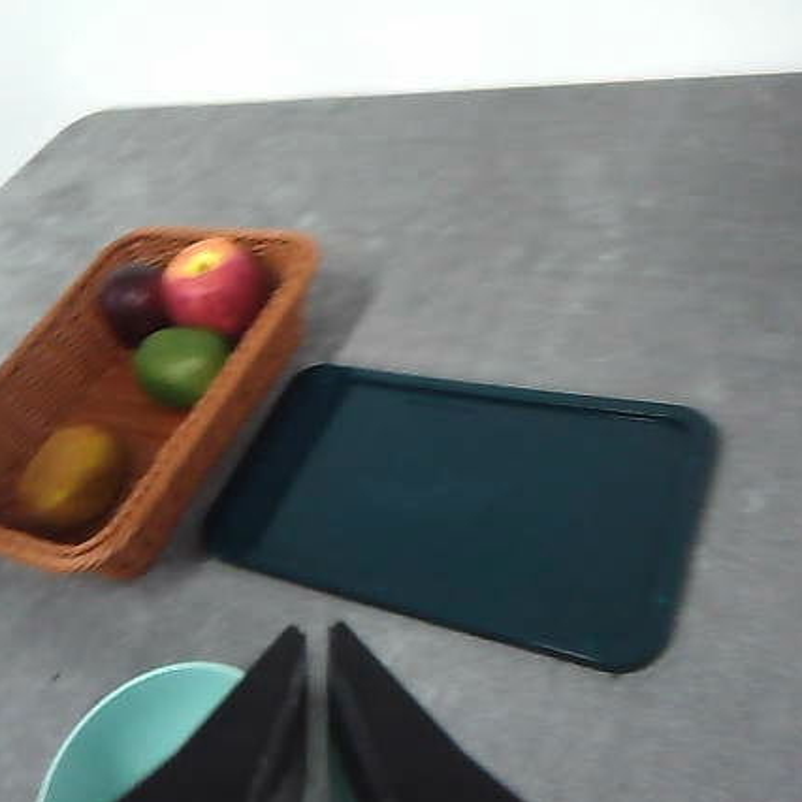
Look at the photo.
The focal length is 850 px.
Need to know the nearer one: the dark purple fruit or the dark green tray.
dark green tray
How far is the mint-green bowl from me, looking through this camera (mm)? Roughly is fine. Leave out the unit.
401
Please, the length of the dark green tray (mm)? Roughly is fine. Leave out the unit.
265
